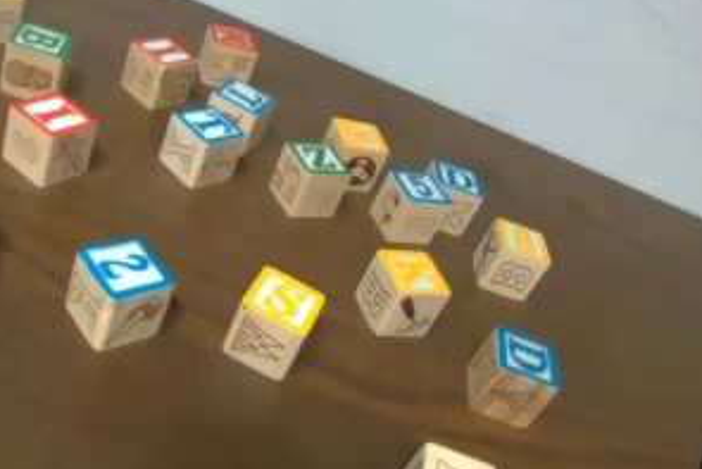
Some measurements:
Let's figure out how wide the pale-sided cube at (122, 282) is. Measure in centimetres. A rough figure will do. About 4 cm.
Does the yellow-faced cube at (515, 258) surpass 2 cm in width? Yes.
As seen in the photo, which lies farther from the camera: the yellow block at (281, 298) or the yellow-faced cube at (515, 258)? The yellow-faced cube.
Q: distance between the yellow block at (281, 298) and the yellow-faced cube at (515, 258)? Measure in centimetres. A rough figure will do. About 16 cm.
